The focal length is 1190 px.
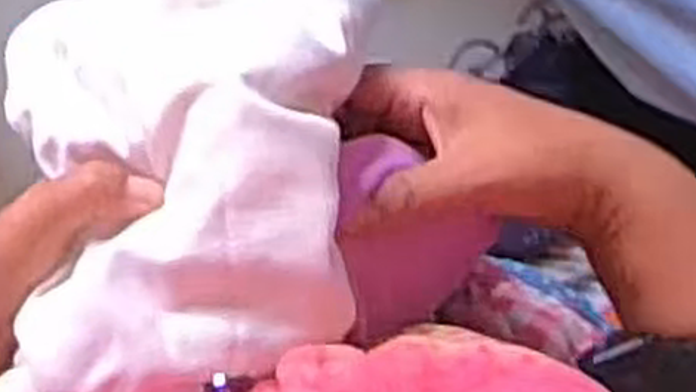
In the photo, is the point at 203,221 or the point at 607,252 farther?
the point at 607,252

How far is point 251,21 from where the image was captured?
469mm

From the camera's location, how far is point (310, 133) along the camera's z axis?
45.1 cm

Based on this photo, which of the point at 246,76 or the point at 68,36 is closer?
the point at 246,76

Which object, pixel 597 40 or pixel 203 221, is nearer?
pixel 203 221

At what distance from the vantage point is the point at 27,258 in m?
0.48

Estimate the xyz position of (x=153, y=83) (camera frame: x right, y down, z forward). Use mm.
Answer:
(-76, -44, 459)

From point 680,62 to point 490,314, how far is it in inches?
21.10

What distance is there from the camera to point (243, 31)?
1.526 feet

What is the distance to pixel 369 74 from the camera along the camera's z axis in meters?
0.53

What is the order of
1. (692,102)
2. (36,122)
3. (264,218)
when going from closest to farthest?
(264,218), (36,122), (692,102)

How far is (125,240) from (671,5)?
747 millimetres

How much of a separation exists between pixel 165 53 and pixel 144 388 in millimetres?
129

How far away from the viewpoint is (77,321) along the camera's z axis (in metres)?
0.44

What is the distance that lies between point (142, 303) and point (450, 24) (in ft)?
3.98

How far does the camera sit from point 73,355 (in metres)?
0.43

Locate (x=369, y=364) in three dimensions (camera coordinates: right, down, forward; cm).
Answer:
(0.8, 6.1, 43.2)

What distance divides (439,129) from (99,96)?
0.14m

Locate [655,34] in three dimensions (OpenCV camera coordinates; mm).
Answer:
(279, -147, 1105)

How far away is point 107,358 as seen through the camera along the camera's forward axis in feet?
1.43

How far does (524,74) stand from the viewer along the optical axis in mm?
1624

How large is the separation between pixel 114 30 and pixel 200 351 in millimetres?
142

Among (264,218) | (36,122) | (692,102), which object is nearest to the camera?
(264,218)
